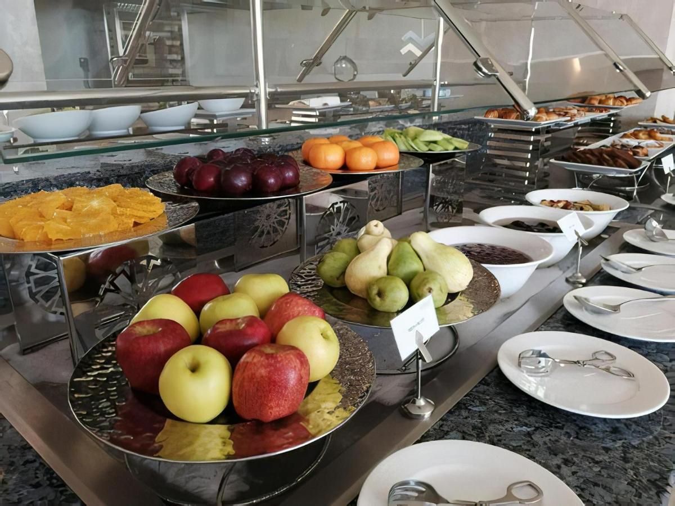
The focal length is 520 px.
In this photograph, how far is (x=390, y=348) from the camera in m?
0.70

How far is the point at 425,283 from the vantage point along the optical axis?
1.97 ft

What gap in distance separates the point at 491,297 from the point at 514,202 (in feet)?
2.97

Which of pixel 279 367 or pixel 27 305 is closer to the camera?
pixel 279 367

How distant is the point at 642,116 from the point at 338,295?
13.2ft

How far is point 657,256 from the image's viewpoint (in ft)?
3.30

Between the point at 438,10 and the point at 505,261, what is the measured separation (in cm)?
57

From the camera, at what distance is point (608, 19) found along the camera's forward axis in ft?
6.77

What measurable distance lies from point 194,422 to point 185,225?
0.35 m

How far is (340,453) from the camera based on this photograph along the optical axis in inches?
19.6

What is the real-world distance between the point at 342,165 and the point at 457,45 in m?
0.58

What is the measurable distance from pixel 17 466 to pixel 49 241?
0.23 metres

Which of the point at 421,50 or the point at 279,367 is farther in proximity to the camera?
the point at 421,50

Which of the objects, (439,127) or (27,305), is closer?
(27,305)

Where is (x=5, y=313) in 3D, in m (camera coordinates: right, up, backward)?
(-0.43, -0.08, -0.68)

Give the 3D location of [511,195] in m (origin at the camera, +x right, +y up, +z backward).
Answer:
(0.50, 0.17, -1.52)

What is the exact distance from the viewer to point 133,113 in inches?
29.0

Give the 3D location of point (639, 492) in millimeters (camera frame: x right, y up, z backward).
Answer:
(272, -216, -473)

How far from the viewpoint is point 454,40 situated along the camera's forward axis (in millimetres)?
1354

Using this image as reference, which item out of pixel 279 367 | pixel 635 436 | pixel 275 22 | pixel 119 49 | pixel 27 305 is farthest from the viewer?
pixel 119 49

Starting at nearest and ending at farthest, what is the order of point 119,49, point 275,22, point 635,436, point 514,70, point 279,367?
1. point 279,367
2. point 635,436
3. point 275,22
4. point 514,70
5. point 119,49

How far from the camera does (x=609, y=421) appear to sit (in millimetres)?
563

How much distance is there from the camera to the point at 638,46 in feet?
7.25
